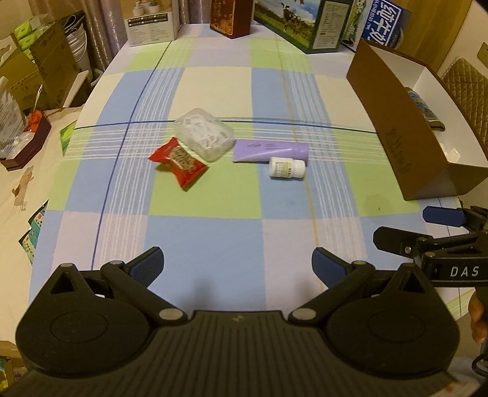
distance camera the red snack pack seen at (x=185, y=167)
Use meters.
0.292 meters
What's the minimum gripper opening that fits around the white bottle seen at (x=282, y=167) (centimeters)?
2.6 centimeters
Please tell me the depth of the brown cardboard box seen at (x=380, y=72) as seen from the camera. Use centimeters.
32.6 centimeters
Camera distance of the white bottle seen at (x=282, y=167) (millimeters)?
298 millimeters
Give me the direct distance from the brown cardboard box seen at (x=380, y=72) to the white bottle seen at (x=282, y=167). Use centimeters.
29.2 centimeters
